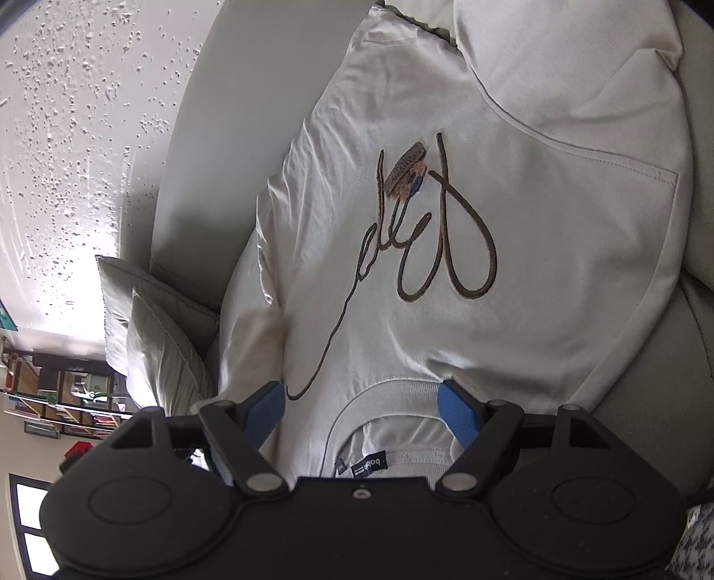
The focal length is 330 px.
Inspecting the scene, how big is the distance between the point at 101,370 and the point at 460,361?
218.7cm

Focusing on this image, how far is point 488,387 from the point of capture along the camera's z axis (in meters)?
0.137

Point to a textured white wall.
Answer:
(67,134)

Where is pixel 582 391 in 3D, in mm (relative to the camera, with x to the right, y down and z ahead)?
(80, 31, 99)

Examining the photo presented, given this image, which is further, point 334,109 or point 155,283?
point 155,283

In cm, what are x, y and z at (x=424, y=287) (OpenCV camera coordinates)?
(3.6, -1.2, 19.0)

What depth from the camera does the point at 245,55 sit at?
1.338 ft

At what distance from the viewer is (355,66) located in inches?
14.11

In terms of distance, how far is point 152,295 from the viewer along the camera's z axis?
802mm

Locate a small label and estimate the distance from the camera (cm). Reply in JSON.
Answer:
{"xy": [368, 469], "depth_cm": 18.9}

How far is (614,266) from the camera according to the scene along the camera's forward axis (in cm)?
10.1

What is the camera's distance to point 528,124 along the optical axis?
0.145 meters

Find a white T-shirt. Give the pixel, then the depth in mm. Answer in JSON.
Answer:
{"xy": [513, 214], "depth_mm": 147}

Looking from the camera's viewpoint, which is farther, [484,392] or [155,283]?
[155,283]

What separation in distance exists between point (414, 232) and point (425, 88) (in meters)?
0.145

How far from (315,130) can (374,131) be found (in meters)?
0.175

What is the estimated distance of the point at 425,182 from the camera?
21.4 centimetres

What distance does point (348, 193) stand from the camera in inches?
12.61

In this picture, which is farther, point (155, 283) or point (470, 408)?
point (155, 283)

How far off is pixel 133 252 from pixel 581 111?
1196 millimetres
